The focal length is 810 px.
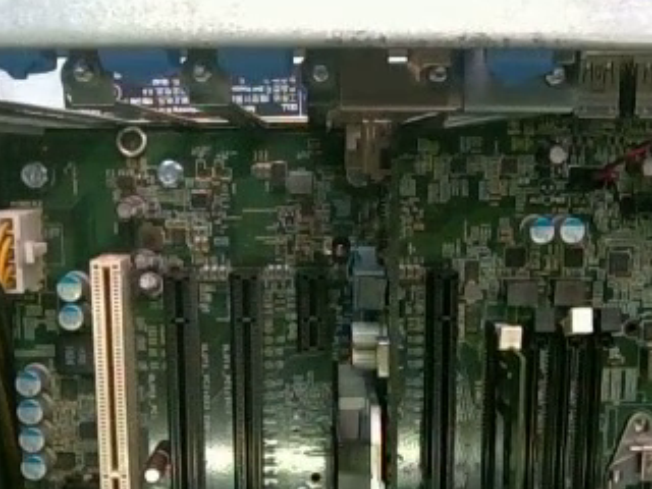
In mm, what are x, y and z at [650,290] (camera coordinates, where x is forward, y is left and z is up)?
(254, -104, -15)

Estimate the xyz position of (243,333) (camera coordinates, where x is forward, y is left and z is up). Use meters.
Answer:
(0.249, 0.026, -0.028)

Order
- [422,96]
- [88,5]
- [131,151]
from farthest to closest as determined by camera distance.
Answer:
[131,151]
[422,96]
[88,5]

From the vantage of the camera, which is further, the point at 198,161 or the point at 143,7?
the point at 198,161

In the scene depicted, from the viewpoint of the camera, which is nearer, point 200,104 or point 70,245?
point 200,104

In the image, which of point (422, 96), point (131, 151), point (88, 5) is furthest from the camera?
point (131, 151)

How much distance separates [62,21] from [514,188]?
0.583 ft

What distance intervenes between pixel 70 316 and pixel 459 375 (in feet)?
0.402

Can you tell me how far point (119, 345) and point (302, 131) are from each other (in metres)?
0.085

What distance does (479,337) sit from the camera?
0.834 ft

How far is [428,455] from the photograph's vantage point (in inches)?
10.09

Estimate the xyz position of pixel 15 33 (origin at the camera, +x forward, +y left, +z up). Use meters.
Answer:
(0.098, 0.038, 0.025)

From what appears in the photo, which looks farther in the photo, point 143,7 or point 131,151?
point 131,151

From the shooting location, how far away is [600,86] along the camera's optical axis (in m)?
0.232

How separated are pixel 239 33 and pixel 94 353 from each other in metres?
0.173

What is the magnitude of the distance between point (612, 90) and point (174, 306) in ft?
0.478

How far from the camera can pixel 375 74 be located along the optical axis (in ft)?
0.457

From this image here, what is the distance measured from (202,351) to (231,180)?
55 mm

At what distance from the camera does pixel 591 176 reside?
0.791 feet

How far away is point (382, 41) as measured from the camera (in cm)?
10.0

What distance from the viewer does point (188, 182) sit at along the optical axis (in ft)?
0.817

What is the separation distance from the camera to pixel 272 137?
0.248 m

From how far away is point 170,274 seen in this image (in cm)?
24.5
